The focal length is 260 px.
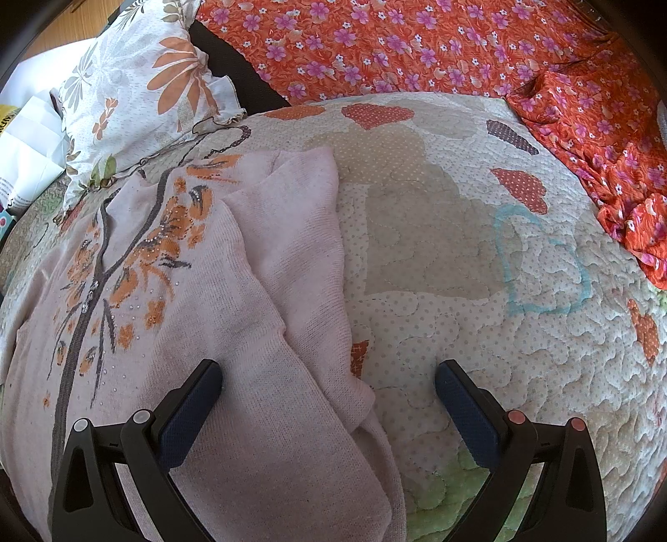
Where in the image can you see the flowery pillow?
[137,87]

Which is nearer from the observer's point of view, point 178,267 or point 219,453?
point 219,453

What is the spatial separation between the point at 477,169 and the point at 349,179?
0.115 metres

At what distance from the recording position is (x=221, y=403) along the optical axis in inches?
3.71

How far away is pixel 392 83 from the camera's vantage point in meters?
0.319

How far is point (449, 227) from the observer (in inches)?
5.90

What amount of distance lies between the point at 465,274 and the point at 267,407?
4.76 inches

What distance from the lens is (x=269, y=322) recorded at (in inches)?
4.08

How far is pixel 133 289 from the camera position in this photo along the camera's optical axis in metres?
0.136

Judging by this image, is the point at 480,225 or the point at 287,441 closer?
the point at 287,441

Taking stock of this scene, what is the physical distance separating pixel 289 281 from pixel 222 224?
2.14 inches

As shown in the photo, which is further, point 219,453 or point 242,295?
point 242,295

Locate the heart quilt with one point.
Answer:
(479, 267)

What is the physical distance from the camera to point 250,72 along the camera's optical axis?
0.301 m

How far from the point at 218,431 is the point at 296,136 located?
0.263 metres

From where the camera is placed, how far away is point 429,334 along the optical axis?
0.377ft

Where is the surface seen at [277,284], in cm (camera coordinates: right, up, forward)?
(-2.4, 0.1, 11.7)

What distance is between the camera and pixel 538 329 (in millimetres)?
105

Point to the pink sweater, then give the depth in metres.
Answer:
[175, 317], 0.112 metres

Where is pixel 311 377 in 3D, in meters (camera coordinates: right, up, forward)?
(-0.007, -0.033, 0.089)
